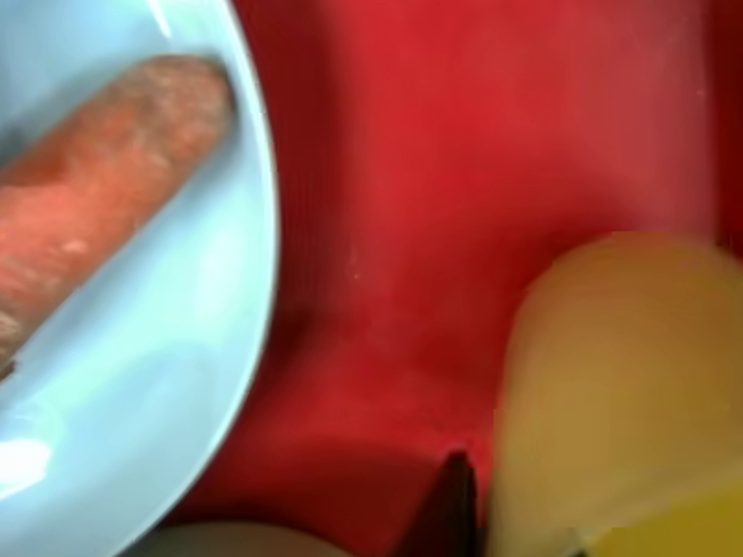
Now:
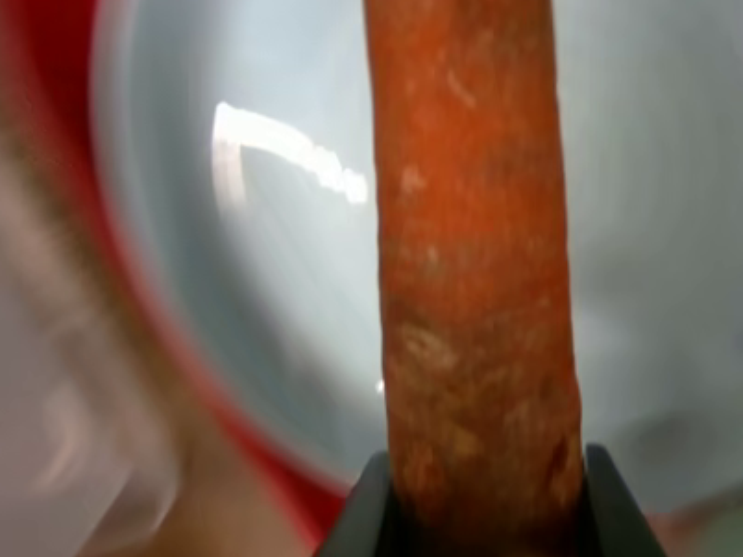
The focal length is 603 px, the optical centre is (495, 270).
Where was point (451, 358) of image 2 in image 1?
moved
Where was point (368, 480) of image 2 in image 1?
on the gripper
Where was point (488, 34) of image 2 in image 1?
moved
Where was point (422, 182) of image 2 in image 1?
moved
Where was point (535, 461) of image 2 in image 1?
moved
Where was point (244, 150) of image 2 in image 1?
out of view
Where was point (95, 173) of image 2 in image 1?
out of view
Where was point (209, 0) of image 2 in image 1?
out of view
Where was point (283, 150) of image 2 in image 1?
out of view
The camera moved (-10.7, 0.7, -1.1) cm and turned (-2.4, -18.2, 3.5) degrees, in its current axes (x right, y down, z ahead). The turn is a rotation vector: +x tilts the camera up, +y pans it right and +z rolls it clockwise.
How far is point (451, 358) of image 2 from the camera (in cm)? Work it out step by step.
Match in image 1: it moved, so can't triangulate
Estimated depth ≈ 7.3 cm
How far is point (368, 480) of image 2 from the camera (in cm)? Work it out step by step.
Match in image 1: it moves with the camera, so can't triangulate
Estimated depth ≈ 8.1 cm
